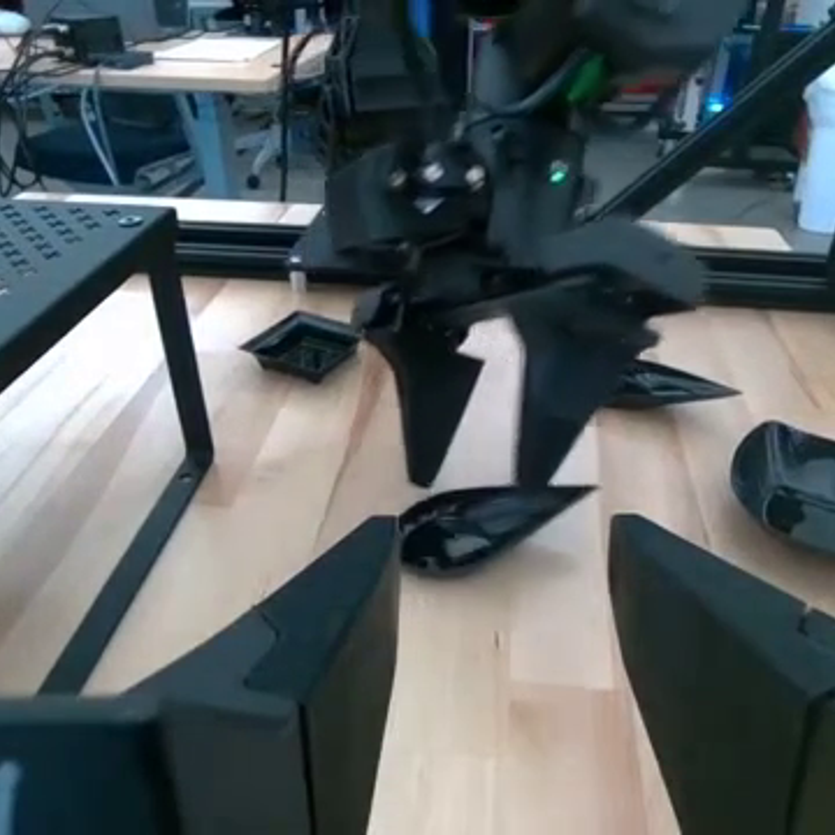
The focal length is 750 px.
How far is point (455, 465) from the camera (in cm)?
40.2
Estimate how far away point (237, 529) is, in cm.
35.7
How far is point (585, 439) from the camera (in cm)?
42.6
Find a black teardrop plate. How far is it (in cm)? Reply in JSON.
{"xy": [465, 525], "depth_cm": 33.4}
